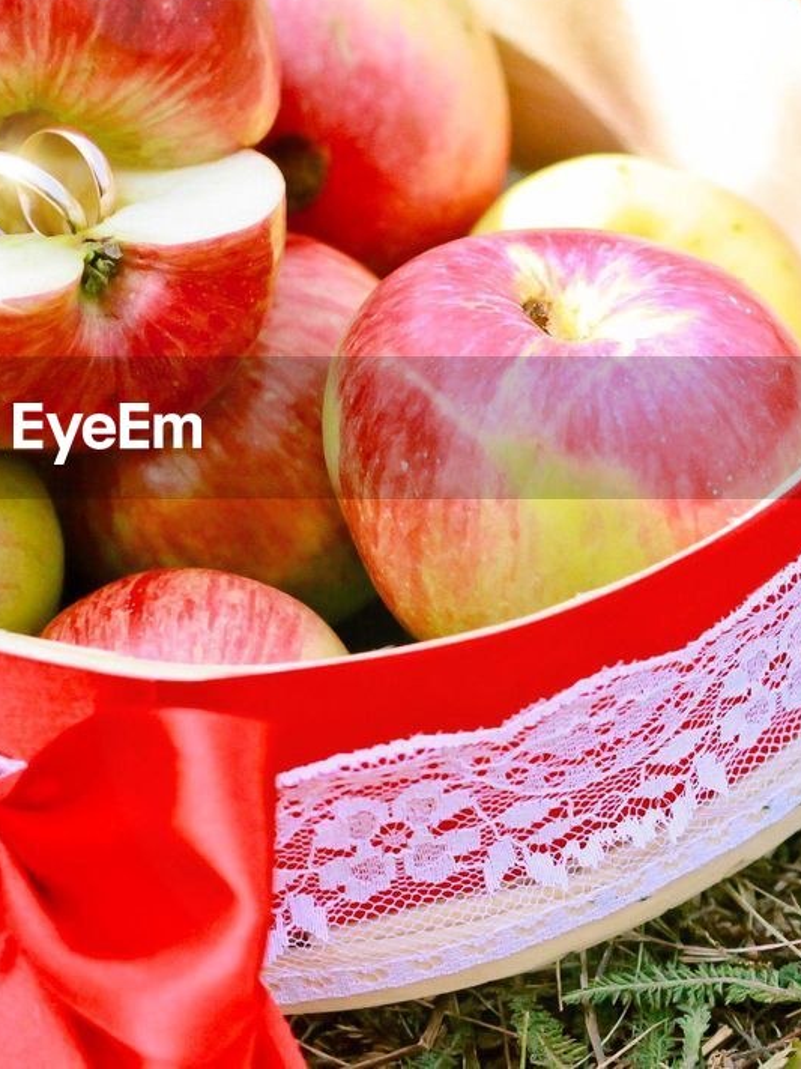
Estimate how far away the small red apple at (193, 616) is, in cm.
65.8
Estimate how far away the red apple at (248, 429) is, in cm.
69.4
